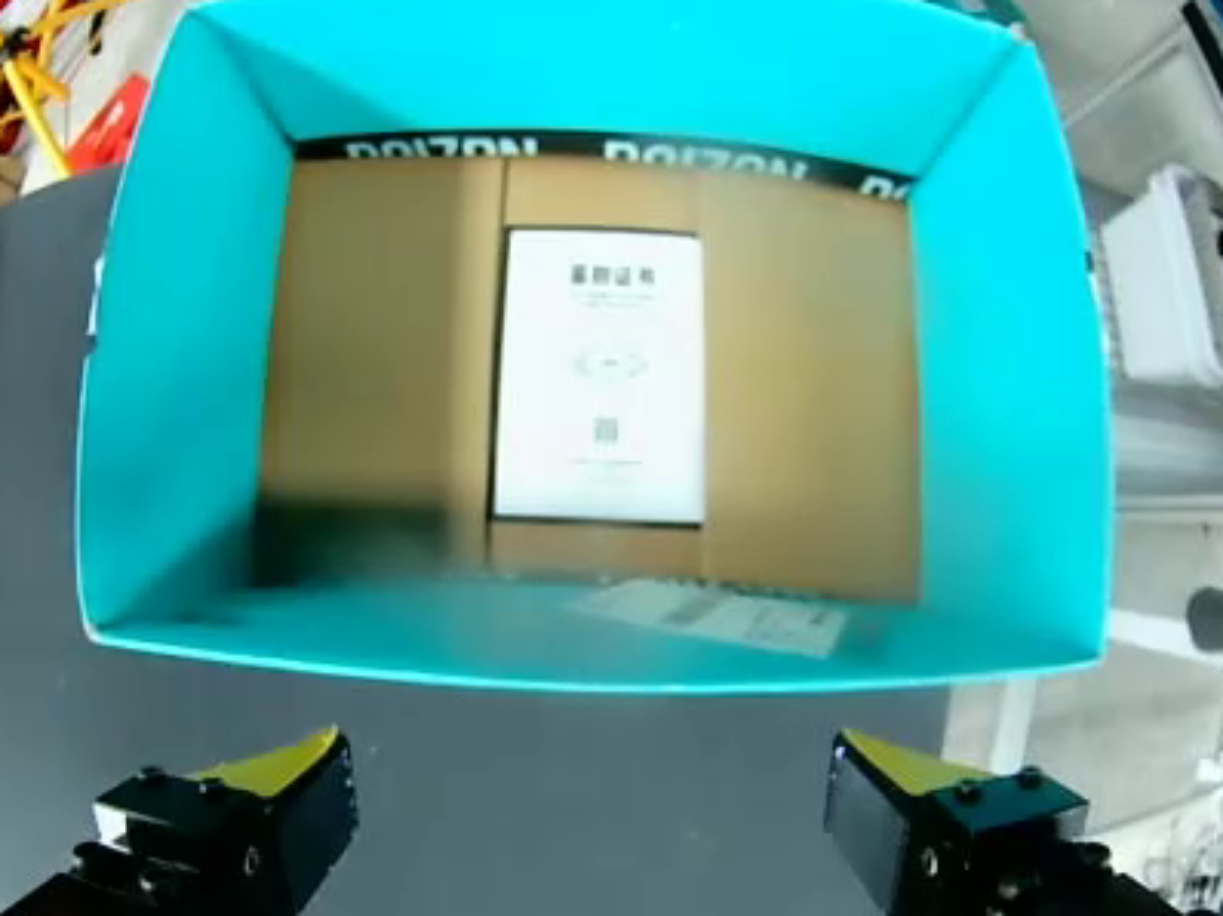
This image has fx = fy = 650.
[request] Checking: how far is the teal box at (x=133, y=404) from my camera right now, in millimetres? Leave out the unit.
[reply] 219
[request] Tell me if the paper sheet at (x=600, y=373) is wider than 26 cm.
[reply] No
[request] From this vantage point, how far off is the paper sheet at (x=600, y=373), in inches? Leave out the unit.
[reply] 13.6
